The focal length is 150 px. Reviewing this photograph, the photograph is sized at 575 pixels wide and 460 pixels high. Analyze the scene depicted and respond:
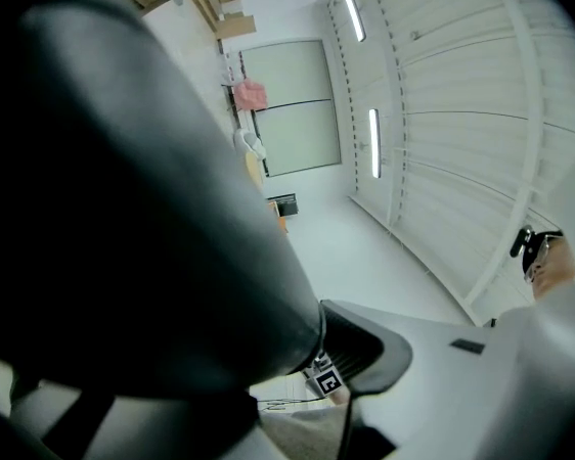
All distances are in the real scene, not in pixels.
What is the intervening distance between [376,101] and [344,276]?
3.703 m

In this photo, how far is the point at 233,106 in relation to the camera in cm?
225.1

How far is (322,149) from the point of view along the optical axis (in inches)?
151.03

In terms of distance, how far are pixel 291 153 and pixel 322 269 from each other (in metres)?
3.082

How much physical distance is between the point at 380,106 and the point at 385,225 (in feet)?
8.429

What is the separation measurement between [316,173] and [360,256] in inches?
100.15

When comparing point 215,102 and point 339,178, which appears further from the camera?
point 339,178

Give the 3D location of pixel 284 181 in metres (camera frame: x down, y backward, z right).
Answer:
(-1.346, -4.162, -0.071)

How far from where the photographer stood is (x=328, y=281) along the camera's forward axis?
2241 millimetres

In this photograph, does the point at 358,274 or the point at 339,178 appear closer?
the point at 358,274

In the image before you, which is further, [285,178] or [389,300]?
[285,178]

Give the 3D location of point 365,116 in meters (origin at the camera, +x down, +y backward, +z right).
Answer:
(-2.849, -3.093, 1.943)

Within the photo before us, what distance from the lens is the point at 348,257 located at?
8.649ft

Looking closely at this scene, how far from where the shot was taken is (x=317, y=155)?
12.845 ft

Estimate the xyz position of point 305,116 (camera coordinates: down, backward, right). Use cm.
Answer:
(-289.9, -339.2, 44.9)

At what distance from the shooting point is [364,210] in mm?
4081

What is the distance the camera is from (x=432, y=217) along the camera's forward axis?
1.794m

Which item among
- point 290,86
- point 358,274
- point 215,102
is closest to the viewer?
point 215,102

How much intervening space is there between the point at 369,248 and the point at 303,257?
1.279m

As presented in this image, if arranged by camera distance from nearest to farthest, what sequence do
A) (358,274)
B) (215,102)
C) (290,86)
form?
(215,102) < (358,274) < (290,86)

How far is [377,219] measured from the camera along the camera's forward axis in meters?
3.301

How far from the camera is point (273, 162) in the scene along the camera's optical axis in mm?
3989

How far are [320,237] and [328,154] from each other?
7.710 feet
